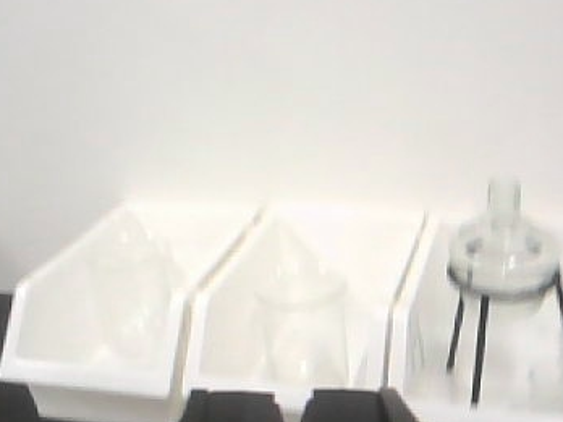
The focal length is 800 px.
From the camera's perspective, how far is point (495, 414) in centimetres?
53.4

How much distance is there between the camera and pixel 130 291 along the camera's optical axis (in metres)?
0.79

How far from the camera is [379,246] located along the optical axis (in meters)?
0.76

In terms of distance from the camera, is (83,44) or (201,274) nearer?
(201,274)

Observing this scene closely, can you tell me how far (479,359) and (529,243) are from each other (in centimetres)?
9.0

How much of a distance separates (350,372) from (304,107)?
24.8 cm

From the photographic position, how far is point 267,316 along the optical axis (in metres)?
0.63

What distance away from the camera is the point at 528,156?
2.278 ft

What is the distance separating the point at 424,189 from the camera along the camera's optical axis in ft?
2.41

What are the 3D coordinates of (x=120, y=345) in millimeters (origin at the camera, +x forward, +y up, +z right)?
(773, -130, -155)

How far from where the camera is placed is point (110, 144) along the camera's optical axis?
0.82 m

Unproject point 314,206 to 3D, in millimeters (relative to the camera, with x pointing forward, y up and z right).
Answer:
(775, 5, 33)

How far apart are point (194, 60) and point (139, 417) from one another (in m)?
0.33

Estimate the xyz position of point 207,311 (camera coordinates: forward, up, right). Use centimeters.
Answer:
(62.3, -7.9, -5.7)

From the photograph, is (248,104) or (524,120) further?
(248,104)

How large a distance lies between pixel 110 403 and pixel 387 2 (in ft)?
1.33

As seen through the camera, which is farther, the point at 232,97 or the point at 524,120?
the point at 232,97

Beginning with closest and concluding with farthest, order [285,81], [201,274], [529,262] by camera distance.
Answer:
[529,262]
[201,274]
[285,81]

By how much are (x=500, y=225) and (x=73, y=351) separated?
0.39m

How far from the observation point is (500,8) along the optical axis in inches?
25.78

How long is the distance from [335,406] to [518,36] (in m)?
0.60

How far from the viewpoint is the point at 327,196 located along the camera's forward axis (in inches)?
30.19

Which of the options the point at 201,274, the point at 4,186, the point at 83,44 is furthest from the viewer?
the point at 4,186
